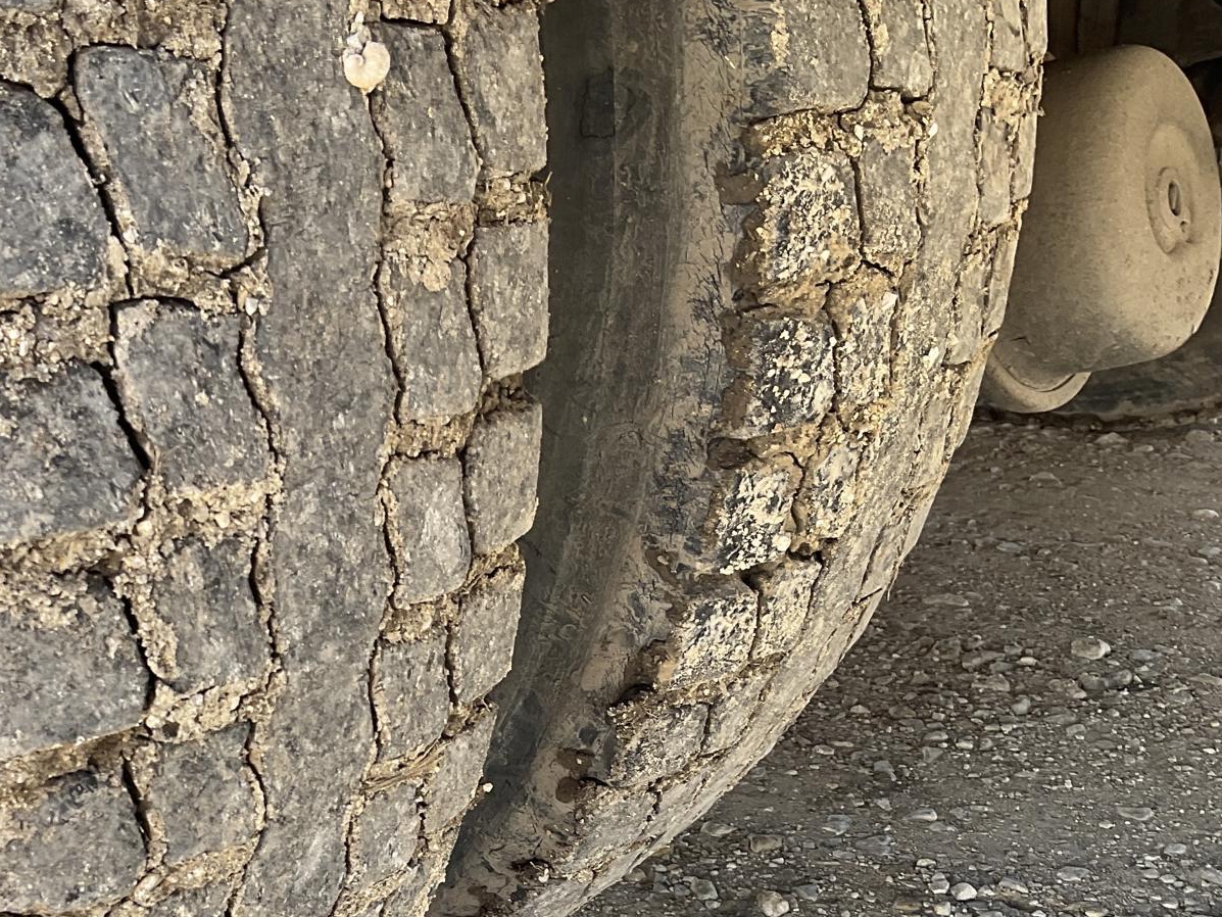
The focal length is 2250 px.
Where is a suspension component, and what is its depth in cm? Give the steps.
Location: (1110, 230)
Edges: (1057, 405), (1155, 50)
Apparent size = sqrt((1155 - 1057)^2 + (405 - 50)^2) = 368 px
True size: about 21.0 cm
Distance = focal length * true size / apparent size = 2250 * 21.0 / 368 = 128.4 cm
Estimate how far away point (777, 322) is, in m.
0.893
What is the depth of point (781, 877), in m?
1.313
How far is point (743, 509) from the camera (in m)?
0.926
